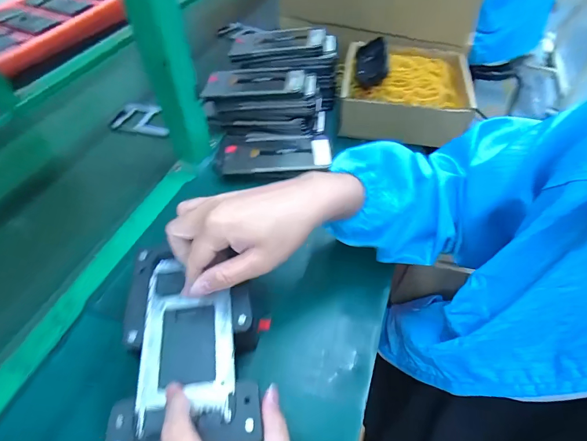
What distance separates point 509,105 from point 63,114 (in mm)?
2038

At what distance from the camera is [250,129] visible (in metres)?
0.54

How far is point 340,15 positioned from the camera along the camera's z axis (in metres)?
0.70

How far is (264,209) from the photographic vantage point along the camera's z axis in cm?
28.3

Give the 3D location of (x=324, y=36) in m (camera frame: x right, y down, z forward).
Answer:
(0.052, -0.309, 0.564)

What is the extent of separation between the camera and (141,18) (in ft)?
1.15

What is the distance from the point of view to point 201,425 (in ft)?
0.82

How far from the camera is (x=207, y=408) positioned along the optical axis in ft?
0.85

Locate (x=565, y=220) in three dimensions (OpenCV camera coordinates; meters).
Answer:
(0.178, 0.000, 0.220)

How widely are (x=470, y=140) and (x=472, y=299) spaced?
172 mm

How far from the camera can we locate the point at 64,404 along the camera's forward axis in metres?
0.29

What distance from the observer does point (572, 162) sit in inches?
9.19

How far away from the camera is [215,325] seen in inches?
11.95

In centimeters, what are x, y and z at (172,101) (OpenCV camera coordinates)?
(-15.6, -15.3, 43.3)

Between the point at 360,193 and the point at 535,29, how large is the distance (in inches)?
57.96

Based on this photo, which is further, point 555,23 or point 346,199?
point 555,23

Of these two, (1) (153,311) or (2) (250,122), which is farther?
(2) (250,122)

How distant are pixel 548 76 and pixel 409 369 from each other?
241.0 centimetres

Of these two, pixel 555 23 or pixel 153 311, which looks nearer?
pixel 153 311

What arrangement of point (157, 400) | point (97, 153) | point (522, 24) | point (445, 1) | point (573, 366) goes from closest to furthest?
point (573, 366) < point (157, 400) < point (97, 153) < point (445, 1) < point (522, 24)

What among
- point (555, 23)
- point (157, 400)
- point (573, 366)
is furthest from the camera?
point (555, 23)

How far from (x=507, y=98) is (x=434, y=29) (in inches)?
51.99

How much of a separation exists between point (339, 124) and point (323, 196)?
10.68 inches
